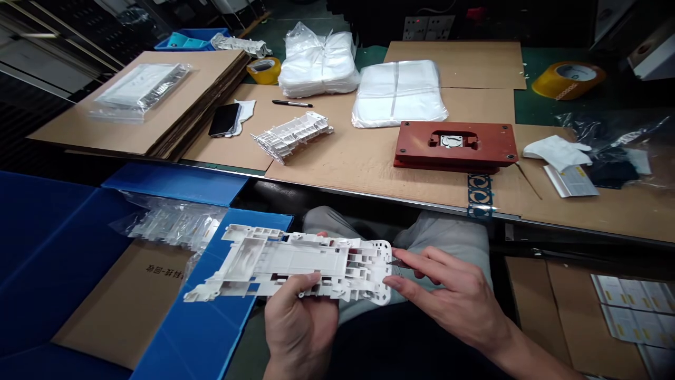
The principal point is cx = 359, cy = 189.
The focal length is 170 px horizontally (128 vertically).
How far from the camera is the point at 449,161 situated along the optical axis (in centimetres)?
31.9

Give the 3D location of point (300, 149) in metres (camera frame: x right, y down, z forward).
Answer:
(-0.149, -0.134, 0.428)

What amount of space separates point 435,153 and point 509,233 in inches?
37.82

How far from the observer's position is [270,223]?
322 millimetres

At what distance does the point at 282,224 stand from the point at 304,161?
0.664 ft

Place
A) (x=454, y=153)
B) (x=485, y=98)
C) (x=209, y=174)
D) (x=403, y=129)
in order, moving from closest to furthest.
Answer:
(x=454, y=153), (x=403, y=129), (x=485, y=98), (x=209, y=174)

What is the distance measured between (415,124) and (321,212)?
416 millimetres

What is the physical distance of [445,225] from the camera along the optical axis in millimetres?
434

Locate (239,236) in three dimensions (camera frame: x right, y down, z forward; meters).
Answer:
(-0.124, 0.065, 0.175)

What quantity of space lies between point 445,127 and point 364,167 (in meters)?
0.19

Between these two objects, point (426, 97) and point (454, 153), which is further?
point (426, 97)

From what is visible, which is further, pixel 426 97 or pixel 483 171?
pixel 426 97

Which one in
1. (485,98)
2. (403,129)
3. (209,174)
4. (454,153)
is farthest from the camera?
(209,174)

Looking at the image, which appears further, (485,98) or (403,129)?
(485,98)

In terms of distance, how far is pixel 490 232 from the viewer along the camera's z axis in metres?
0.94

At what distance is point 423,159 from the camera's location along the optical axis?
0.33 m

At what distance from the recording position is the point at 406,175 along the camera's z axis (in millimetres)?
372

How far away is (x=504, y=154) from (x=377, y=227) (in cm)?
82.6

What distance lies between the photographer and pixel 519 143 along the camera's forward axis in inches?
14.41

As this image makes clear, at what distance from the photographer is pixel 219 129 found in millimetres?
475

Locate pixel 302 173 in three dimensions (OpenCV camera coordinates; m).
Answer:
(-0.133, -0.048, 0.395)

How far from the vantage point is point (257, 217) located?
341mm

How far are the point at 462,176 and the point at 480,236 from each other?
201mm
